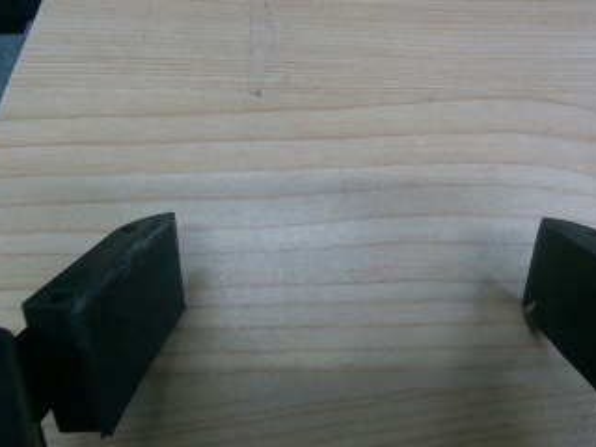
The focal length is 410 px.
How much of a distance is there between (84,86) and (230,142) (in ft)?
0.188

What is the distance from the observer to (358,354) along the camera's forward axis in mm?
108

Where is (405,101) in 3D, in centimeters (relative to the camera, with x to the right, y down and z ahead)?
(3.9, -4.4, 14.5)

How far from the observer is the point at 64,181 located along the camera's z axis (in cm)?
13.2

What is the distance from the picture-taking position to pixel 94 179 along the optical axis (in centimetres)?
13.2

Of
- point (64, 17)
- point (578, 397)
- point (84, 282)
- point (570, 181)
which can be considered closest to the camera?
point (84, 282)

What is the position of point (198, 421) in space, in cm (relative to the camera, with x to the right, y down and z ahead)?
(-2.5, 5.0, 10.2)

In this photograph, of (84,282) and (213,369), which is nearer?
(84,282)

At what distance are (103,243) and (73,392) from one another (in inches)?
1.07

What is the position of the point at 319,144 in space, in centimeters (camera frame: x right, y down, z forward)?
(0.7, -2.7, 13.8)

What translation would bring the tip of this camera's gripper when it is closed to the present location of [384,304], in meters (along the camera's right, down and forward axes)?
(0.010, 0.015, 0.001)

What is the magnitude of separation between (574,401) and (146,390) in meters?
0.111

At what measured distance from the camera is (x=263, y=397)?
104mm

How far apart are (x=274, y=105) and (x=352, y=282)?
7.0 centimetres

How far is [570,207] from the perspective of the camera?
125mm

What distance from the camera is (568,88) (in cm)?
14.7

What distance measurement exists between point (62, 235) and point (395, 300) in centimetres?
10.1

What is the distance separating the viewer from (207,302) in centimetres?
11.6

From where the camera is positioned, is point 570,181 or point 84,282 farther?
point 570,181

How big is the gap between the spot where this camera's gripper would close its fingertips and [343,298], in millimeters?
14

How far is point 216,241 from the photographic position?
0.123 meters

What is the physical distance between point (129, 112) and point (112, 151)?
0.016 metres

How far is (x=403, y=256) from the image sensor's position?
120 mm

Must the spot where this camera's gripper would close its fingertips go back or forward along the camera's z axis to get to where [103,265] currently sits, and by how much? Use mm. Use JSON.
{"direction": "back", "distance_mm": 43}

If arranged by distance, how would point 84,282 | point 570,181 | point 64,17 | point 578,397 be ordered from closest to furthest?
point 84,282 < point 578,397 < point 570,181 < point 64,17

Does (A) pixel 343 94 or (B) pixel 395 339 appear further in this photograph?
(A) pixel 343 94

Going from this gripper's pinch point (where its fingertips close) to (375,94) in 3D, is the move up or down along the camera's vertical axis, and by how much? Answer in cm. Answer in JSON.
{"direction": "up", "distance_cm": 5.5}
